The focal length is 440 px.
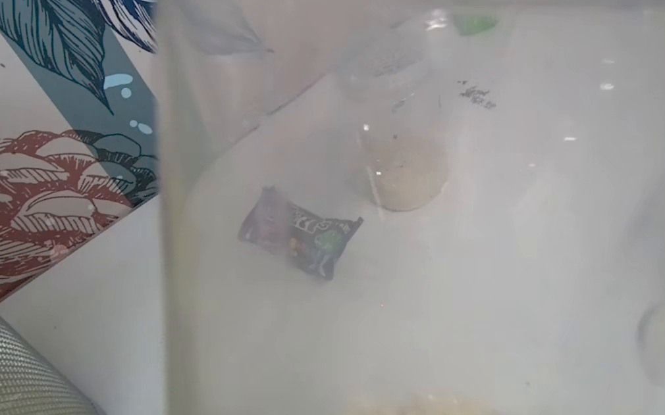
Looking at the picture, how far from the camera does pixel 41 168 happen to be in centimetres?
49.5

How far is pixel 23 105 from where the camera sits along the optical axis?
0.468m

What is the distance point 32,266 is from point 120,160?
0.135m

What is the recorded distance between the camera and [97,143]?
1.698 ft

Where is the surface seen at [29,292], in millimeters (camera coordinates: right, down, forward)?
(-287, 77, 467)

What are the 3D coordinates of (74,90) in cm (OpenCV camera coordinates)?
(-25.9, -11.2, 48.9)

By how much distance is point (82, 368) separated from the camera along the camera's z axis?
1.248ft

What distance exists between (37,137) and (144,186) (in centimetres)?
11.3

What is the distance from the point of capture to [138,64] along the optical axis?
515 millimetres

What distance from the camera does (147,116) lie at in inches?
21.17

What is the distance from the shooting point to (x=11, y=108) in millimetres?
464

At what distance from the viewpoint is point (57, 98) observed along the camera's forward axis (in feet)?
1.582

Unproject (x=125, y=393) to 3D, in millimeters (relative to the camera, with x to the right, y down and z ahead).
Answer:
(-150, 129, 350)

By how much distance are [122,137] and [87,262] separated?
0.448ft

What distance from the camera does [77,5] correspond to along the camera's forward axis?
0.466 metres

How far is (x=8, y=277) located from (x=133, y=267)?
0.159 meters
